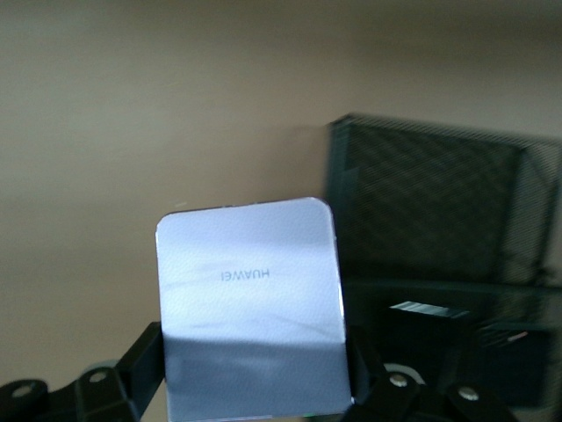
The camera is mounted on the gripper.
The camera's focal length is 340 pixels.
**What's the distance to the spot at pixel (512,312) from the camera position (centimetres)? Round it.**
about 30 cm

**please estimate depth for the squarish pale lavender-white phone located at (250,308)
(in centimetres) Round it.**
about 14 cm

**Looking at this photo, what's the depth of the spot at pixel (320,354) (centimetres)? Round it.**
about 13 cm

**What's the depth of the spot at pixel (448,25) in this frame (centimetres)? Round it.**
about 39 cm

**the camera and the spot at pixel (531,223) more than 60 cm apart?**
no

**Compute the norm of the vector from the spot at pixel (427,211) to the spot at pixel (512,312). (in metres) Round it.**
about 0.15 m

